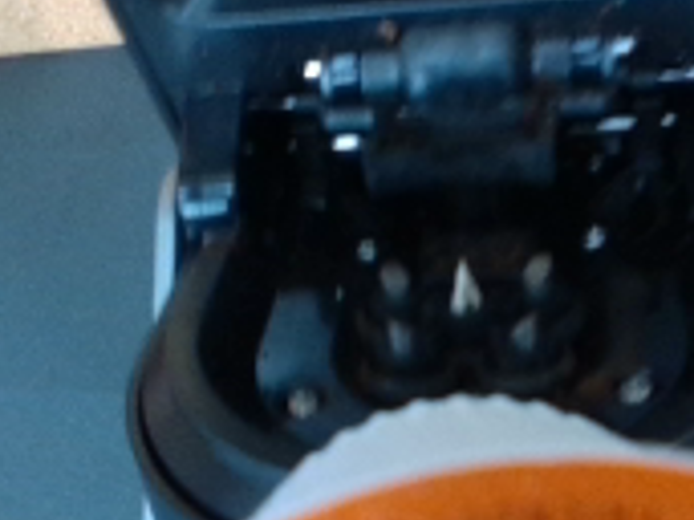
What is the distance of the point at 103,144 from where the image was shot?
1.994 ft

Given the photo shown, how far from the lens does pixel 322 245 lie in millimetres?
229

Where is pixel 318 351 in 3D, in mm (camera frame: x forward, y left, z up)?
(205, 5, -15)

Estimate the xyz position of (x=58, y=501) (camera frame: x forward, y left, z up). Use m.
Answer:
(0.503, 0.115, -0.097)

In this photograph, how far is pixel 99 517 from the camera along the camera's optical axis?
0.497 meters

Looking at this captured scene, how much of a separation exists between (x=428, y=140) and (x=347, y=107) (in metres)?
0.023

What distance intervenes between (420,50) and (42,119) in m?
0.439

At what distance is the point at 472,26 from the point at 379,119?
2.3cm

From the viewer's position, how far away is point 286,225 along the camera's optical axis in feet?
0.761

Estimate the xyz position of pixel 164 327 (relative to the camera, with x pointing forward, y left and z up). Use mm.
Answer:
(200, 29, -11)

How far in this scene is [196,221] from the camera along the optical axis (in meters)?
0.224

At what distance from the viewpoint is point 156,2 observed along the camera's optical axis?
0.216m

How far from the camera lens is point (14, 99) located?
2.096 ft

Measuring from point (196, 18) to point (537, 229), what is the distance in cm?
6.9

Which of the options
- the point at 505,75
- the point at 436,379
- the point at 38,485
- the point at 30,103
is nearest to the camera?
the point at 436,379

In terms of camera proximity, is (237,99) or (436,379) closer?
(436,379)

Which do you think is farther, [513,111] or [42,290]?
[42,290]

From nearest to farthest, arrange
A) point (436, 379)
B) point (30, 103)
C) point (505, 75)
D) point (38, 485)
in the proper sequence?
point (436, 379) < point (505, 75) < point (38, 485) < point (30, 103)

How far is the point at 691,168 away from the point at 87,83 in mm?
463

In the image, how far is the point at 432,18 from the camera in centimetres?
21.6

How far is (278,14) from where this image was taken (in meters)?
0.218

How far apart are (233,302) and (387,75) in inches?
1.97
